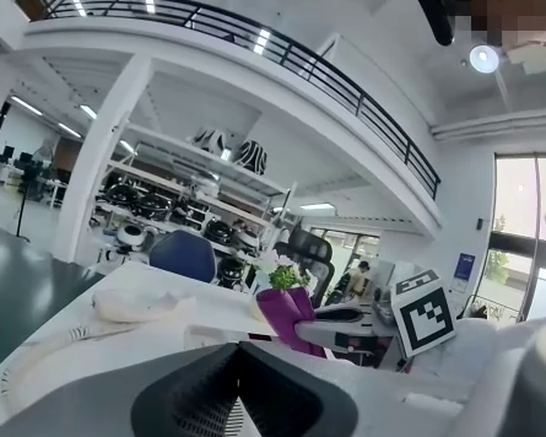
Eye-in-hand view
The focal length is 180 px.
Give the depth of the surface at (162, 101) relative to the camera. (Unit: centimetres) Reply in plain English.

The surface at (162, 101) is at a depth of 269.3 cm.

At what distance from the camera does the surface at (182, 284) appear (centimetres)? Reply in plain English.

Measured from the camera, the surface at (182, 284) is 47.4 cm away.

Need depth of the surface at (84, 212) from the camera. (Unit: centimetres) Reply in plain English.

The distance from the camera to the surface at (84, 212) is 128.4 cm.

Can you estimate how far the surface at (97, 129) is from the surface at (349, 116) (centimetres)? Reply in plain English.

The surface at (349, 116) and the surface at (97, 129) are 273.2 cm apart.

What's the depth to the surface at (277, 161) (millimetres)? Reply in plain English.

The surface at (277, 161) has a depth from the camera of 3744 mm.

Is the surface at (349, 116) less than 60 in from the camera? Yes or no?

no

